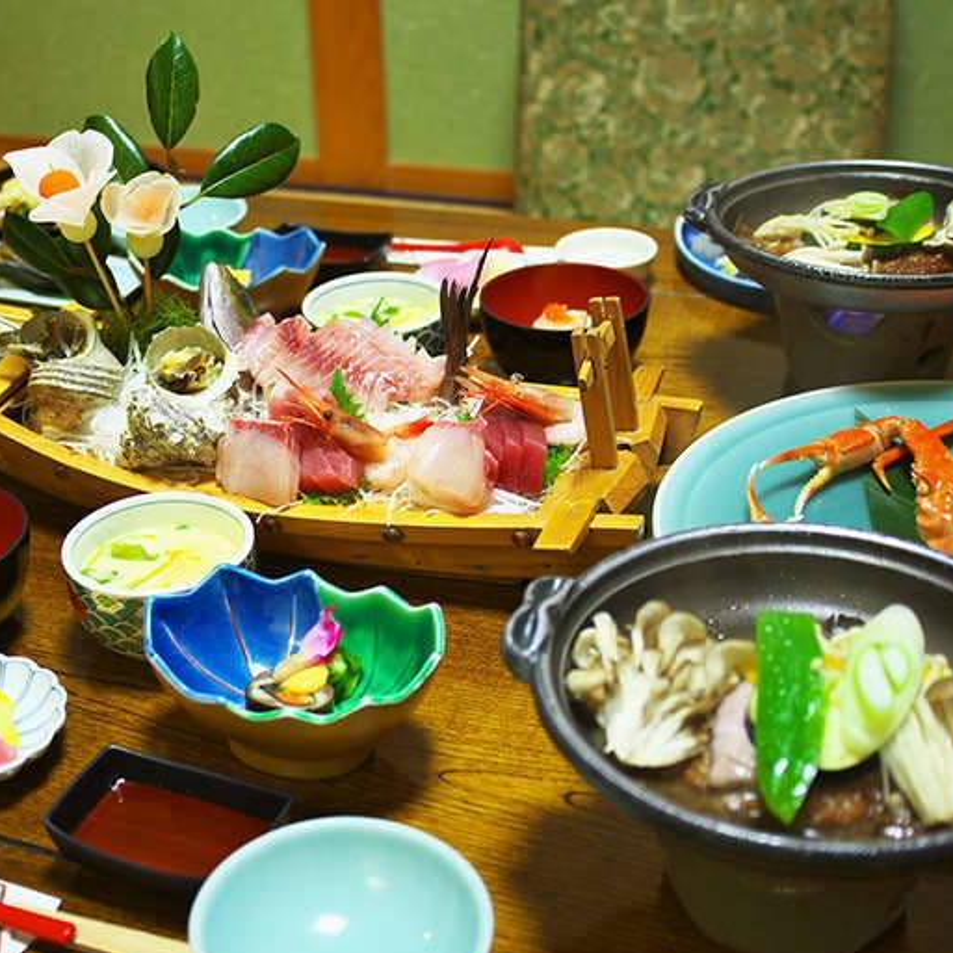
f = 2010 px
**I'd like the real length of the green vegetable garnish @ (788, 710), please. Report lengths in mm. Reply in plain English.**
About 84 millimeters.

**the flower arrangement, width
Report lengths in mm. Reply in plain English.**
roughly 162 millimeters

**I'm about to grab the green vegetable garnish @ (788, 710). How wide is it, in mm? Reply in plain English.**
Maybe 26 millimeters.

